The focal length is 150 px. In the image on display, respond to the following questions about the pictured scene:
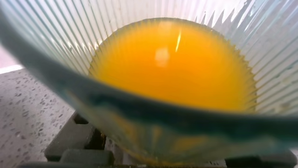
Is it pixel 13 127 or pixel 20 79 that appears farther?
pixel 20 79

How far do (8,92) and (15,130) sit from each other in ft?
0.140

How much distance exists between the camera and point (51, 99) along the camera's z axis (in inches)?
5.35

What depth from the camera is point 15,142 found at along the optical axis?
0.116m

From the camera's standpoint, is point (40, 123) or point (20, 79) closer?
point (40, 123)

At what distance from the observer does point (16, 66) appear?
0.156m

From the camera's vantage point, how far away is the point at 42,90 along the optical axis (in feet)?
0.464

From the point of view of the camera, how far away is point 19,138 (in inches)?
4.62

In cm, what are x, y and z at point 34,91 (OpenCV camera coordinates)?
(-10.6, 0.6, 14.0)

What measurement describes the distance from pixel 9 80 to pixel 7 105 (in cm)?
3.0

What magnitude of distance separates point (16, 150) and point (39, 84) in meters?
0.059

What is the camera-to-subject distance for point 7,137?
0.118 metres

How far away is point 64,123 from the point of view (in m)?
0.124

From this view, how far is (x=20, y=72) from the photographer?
0.502 feet

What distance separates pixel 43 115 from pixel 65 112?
0.059 ft

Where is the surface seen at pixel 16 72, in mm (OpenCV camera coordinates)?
(-134, -13, 152)
